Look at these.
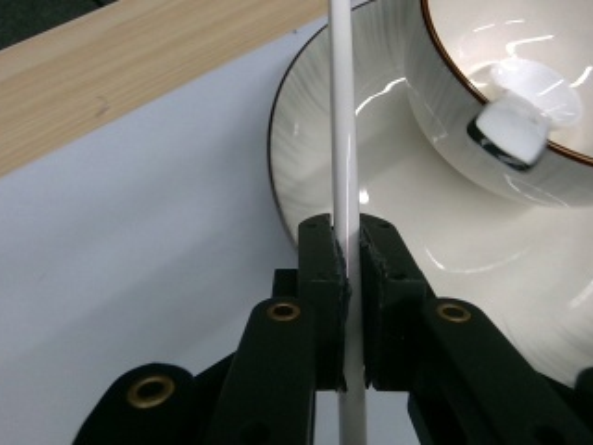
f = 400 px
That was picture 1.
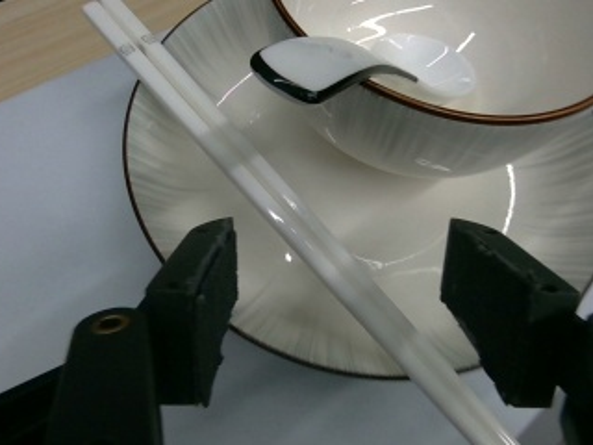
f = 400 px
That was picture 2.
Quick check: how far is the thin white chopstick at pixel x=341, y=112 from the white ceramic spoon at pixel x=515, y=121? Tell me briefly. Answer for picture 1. Looks like 0.042 m.
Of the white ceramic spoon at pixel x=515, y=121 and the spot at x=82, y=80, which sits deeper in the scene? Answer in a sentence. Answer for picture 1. My answer is the spot at x=82, y=80.
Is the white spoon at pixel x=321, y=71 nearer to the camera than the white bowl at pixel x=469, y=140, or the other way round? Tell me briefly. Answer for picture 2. Going with the white spoon.
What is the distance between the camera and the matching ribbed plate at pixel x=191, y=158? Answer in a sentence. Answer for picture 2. The matching ribbed plate at pixel x=191, y=158 sits about 0.161 m away.
